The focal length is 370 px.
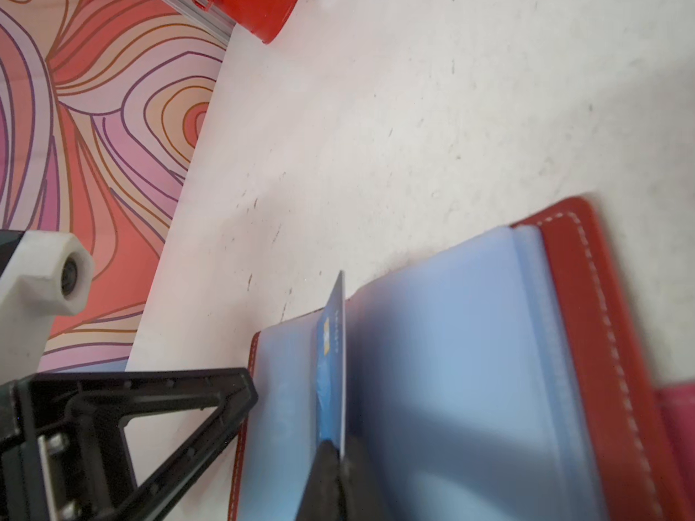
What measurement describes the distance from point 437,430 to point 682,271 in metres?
0.061

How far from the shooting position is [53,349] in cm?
46.3

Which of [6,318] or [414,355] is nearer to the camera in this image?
[414,355]

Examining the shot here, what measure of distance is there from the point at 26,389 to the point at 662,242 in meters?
0.183

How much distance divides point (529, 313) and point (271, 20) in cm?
38.3

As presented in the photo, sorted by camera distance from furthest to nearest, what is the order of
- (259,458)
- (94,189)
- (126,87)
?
(126,87) → (94,189) → (259,458)

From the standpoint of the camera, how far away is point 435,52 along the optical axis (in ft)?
0.509

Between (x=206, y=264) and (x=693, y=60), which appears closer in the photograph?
(x=693, y=60)

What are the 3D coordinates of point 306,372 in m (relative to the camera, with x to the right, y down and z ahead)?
(-0.016, 0.040, 0.142)

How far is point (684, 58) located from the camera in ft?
0.274

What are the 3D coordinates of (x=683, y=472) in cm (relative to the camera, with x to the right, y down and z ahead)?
(5.7, 3.3, 6.6)

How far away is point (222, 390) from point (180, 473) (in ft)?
0.098

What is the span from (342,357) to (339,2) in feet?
0.829

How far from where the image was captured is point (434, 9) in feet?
0.539

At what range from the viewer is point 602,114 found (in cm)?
9.4

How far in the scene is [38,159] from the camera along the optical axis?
1.565 ft

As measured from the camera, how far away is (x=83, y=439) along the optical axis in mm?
129

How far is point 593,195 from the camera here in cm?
9.0

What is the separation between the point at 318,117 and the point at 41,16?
547mm

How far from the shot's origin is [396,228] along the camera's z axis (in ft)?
0.461

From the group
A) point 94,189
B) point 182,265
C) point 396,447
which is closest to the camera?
point 396,447

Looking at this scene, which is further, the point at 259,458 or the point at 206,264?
the point at 206,264

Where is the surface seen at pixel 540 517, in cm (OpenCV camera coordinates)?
(3.7, 4.7, 7.6)
